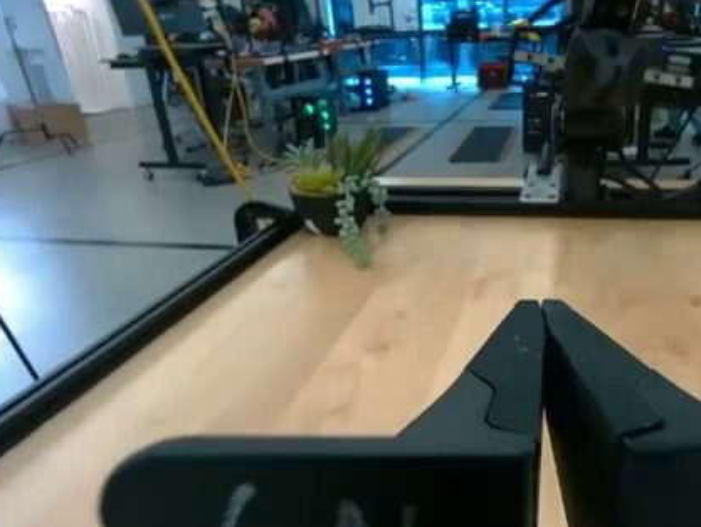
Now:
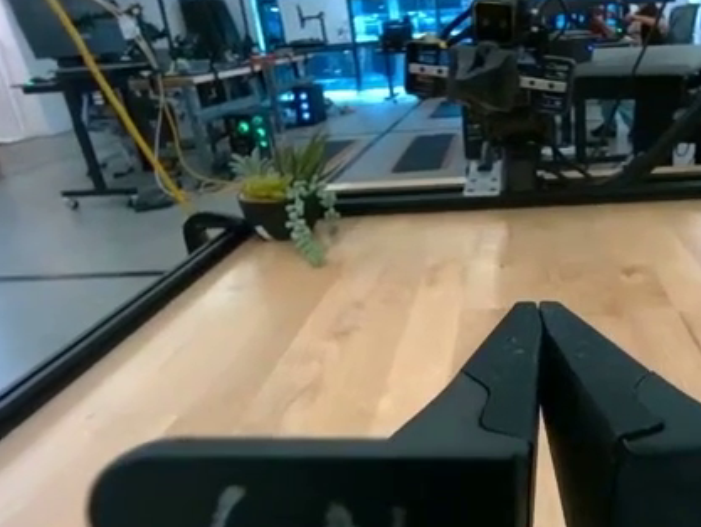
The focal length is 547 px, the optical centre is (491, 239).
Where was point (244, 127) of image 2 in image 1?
[309, 109]
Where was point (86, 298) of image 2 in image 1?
[153, 268]
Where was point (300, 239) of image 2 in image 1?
[347, 238]
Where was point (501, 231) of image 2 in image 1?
[558, 243]
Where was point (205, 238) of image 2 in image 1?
[255, 228]
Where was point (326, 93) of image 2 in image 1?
[390, 79]
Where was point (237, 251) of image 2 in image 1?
[285, 245]
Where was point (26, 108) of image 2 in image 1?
[113, 82]
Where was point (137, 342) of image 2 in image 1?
[176, 336]
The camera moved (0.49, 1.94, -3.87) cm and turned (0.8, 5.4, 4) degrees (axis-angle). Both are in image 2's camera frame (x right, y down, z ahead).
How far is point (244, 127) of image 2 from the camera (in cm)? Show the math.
In image 1: (309, 109)
Lens distortion: small
Corrected for the turn = (309, 109) rotated by (-0.8, -5.4, -4) degrees = (242, 128)
Parallax in x = 242 − 244 = -2 px, too small to triangulate
Depth ≈ 513.8 cm
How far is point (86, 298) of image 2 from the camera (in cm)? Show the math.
In image 1: (153, 268)
Lens distortion: small
Corrected for the turn = (153, 268) rotated by (-0.8, -5.4, -4) degrees = (80, 305)
Parallax in y = 305 − 298 = 7 px, too small to triangulate
Depth ≈ 266.6 cm
